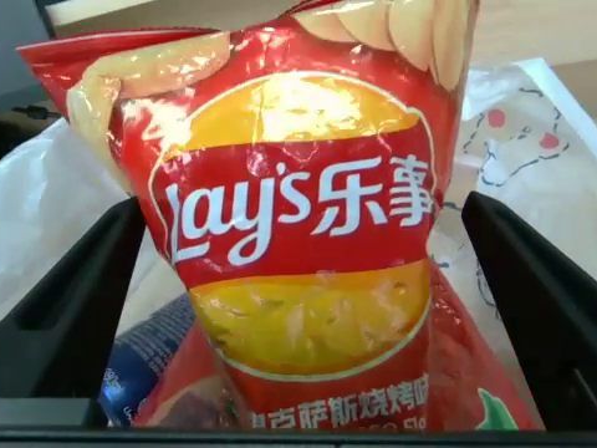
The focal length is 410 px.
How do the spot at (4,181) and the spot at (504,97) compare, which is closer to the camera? The spot at (4,181).
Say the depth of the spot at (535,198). 7.2 inches.
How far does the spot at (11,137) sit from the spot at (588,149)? 28.1 inches.
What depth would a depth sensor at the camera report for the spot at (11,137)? 23.7 inches.
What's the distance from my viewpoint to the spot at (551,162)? 7.4 inches.
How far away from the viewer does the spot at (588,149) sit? 7.0 inches.
